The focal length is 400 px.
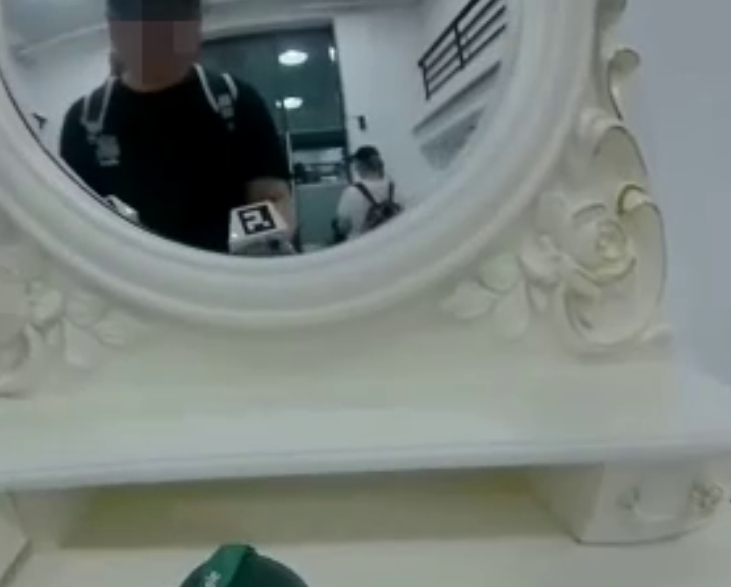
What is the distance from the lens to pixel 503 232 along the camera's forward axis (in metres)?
0.32

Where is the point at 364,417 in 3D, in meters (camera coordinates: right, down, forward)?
(0.002, 0.078, 0.250)

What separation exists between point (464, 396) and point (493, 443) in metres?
0.07

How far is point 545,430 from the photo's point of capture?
23.8cm

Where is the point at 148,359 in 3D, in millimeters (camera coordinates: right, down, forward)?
(-169, 48, 278)

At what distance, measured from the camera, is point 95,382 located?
26.8cm

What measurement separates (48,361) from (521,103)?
436 mm

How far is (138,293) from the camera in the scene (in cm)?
26.2

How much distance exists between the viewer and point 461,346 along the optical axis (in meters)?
0.33

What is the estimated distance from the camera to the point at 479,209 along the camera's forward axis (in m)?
0.31

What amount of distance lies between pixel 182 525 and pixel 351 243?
25.2 cm

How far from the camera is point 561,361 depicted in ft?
1.12

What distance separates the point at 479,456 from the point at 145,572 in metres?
0.23

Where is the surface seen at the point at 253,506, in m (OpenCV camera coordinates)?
(-0.080, 0.165, 0.270)

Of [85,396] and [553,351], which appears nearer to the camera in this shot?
[85,396]

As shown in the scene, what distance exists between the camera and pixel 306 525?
0.851 ft

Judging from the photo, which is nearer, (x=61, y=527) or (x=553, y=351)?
(x=61, y=527)

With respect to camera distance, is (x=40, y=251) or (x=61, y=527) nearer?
(x=61, y=527)

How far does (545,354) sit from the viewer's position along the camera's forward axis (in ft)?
1.12

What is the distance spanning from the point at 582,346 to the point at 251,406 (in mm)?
280

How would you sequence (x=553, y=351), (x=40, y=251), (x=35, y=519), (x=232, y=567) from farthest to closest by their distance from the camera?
(x=553, y=351), (x=40, y=251), (x=35, y=519), (x=232, y=567)

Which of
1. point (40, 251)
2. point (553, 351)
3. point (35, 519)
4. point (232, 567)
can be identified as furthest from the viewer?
point (553, 351)

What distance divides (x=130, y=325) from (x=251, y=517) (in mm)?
182
